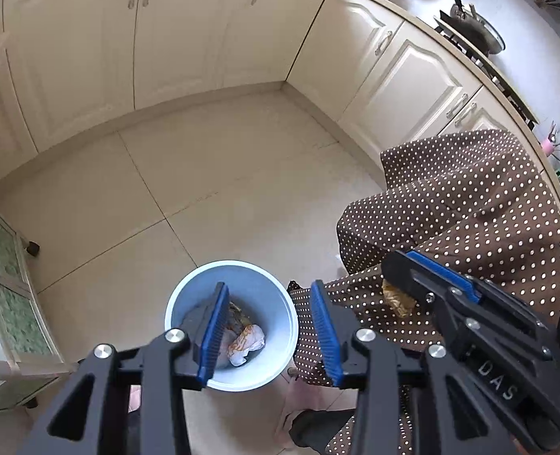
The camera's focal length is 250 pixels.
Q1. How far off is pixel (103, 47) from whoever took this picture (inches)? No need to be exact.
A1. The depth is 18 inches.

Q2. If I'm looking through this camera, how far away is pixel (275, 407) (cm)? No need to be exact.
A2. Depth: 55 centimeters.

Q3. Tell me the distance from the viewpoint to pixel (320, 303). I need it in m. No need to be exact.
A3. 0.10 meters.

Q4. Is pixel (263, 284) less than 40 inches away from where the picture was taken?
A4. yes

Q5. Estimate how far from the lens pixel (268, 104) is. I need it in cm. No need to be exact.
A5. About 118 centimeters.

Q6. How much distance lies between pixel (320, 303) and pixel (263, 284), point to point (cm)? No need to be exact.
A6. 39 centimeters or so.

